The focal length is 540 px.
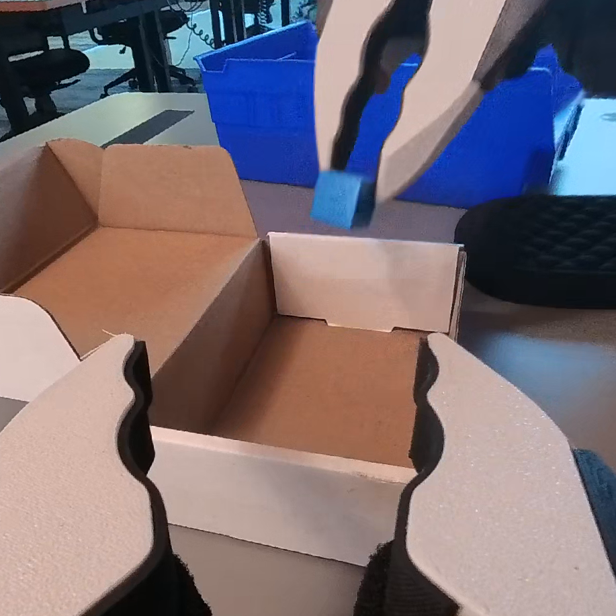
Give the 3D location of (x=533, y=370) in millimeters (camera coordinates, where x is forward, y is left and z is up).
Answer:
(279, -113, -35)

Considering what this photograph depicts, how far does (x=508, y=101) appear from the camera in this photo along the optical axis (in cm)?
39.1

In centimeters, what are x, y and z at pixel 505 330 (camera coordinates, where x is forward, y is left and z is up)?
(30.9, -10.9, -1.6)

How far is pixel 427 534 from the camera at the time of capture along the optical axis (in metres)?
0.072

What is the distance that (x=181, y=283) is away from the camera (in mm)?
261

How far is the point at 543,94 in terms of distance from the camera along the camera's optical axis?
0.379 metres

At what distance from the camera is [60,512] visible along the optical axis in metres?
0.074

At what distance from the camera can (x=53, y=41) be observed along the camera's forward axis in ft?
11.936

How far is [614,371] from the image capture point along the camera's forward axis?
0.276 m

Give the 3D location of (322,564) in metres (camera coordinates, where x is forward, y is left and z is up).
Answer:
(0.188, -0.005, -0.096)

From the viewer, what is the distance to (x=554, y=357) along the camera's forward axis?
28.8cm

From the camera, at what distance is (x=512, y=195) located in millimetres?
428
